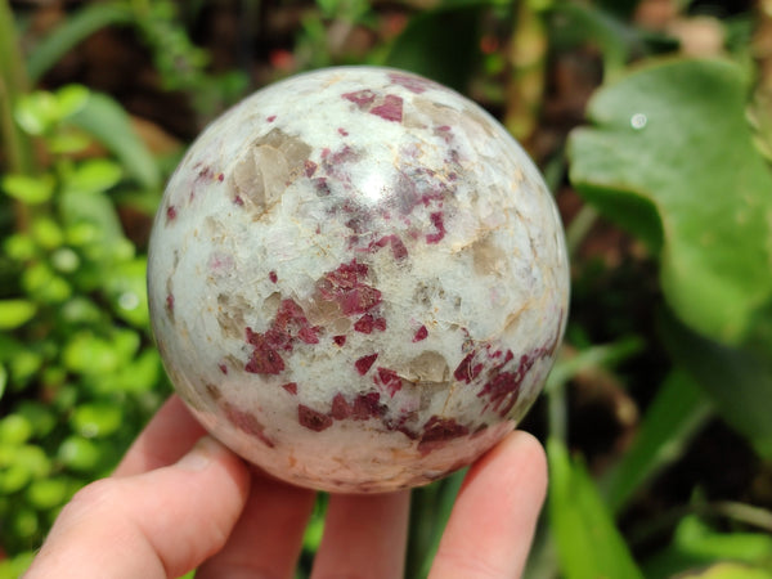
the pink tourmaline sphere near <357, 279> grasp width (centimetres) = 7.5
